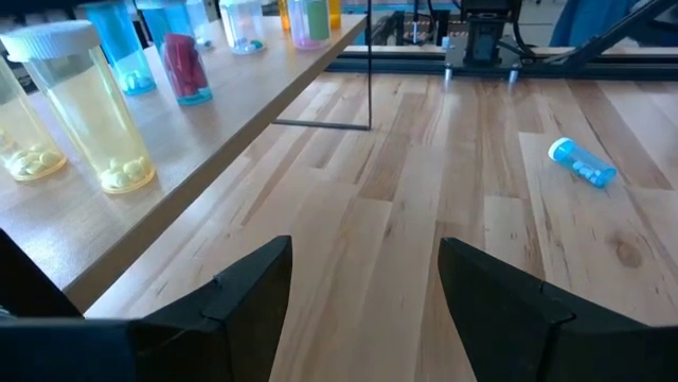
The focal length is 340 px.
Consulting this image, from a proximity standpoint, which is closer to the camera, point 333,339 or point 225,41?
point 333,339

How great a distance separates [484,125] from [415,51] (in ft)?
1.04

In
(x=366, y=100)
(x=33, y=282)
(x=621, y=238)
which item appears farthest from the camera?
(x=366, y=100)

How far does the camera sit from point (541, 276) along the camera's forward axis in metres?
0.27

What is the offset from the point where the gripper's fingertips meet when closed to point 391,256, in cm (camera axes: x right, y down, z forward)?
(3.4, 3.5, 18.9)

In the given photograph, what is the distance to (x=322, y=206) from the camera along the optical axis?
1.179 ft

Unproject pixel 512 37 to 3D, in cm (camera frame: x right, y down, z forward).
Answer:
(30.1, -27.5, 59.8)

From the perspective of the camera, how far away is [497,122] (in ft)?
1.56

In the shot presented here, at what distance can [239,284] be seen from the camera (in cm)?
7.1

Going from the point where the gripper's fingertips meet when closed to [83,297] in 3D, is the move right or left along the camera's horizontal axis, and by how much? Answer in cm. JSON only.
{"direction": "left", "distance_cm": 9.2}

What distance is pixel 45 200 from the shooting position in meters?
0.14

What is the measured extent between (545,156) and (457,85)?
9.54 inches

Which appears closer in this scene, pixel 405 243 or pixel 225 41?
pixel 405 243

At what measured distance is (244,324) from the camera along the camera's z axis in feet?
0.21

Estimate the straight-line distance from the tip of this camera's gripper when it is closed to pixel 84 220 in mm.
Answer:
111

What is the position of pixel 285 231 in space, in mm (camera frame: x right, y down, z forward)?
(-54, 37, 332)

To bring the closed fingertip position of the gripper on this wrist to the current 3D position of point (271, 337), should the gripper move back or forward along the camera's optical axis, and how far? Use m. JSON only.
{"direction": "back", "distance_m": 0.026}

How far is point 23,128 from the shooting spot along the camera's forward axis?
15.3cm

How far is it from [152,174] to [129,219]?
0.03 metres

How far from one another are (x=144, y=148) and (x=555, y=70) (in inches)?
25.51

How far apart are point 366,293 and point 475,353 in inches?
7.46

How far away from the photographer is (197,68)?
0.21m

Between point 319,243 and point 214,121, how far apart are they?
6.24 inches

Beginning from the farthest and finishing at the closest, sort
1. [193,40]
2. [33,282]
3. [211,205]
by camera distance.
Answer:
[211,205]
[193,40]
[33,282]

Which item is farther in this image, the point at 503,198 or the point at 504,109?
the point at 504,109

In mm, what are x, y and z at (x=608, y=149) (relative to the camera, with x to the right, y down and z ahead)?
(316, -53, 401)

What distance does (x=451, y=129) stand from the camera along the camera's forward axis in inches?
18.31
